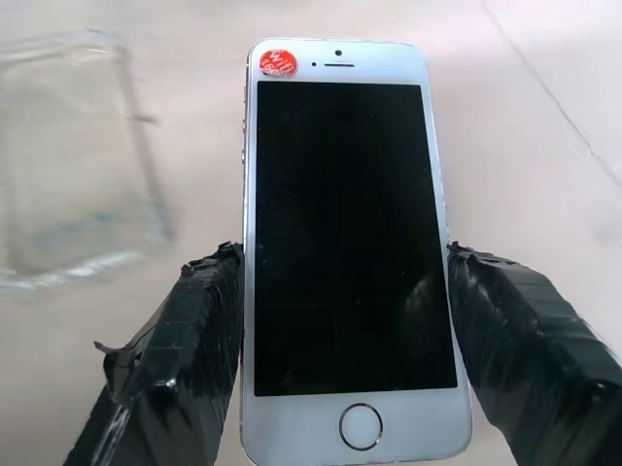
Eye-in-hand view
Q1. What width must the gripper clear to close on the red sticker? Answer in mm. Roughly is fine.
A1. 11

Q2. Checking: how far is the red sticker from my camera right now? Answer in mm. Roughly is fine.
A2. 118

